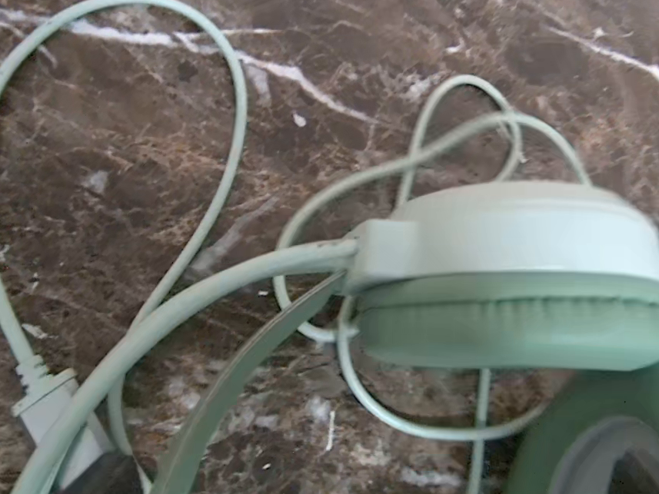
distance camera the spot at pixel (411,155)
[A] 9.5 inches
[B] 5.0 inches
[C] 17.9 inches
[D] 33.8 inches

[A] 9.5 inches

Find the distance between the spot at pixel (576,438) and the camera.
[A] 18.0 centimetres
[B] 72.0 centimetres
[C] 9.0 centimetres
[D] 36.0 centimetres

[A] 18.0 centimetres

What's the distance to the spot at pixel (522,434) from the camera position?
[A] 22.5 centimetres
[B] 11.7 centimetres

[A] 22.5 centimetres

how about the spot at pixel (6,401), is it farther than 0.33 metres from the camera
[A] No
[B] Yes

[A] No

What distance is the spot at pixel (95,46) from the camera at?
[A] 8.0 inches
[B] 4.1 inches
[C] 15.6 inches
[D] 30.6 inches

[A] 8.0 inches

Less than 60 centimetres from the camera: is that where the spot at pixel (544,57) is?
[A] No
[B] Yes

[B] Yes

